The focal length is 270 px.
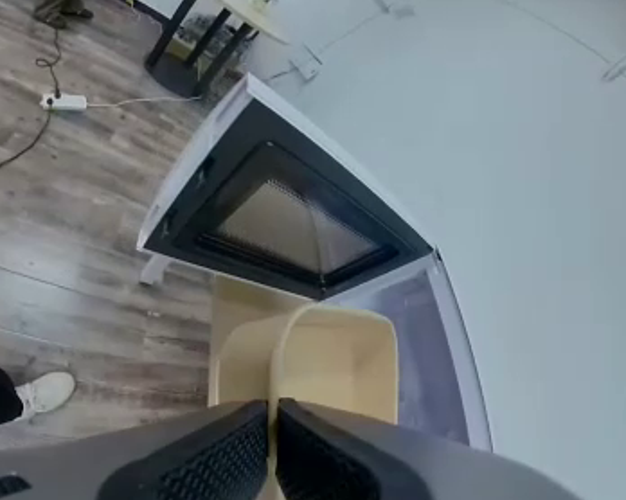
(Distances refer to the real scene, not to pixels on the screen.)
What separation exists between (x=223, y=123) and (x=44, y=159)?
4.026ft

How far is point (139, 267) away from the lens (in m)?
0.974

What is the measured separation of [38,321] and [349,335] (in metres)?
1.016

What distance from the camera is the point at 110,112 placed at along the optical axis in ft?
3.691

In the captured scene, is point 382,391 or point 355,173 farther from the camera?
point 355,173

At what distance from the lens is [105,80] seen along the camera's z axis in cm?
115.8

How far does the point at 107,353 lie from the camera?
2.443 ft

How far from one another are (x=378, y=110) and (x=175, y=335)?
1851 millimetres

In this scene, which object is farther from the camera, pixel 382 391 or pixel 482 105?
pixel 482 105

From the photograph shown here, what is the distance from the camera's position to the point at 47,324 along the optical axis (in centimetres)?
62.5

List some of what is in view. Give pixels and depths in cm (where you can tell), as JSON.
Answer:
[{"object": "open door", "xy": [277, 213], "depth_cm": 29.5}, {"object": "container", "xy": [321, 362]}]

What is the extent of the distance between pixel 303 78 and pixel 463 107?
5.744 ft

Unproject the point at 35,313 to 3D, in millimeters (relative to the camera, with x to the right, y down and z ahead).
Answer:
(-901, 203, 603)

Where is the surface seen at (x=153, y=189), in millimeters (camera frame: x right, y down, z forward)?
(-768, -305, 1173)

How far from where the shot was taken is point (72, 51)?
103.3 centimetres

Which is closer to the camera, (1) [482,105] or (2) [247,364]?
(2) [247,364]

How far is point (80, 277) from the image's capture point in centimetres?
76.8

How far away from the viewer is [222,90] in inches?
79.75
